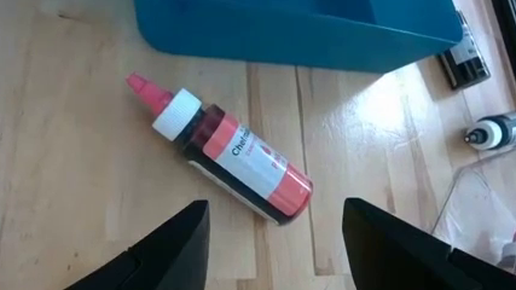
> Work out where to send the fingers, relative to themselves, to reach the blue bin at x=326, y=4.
right by 0.057 m; up by 0.058 m; forward by 0.272 m
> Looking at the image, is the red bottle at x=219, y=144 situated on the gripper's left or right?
left
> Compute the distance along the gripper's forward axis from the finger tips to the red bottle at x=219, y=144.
0.099 m
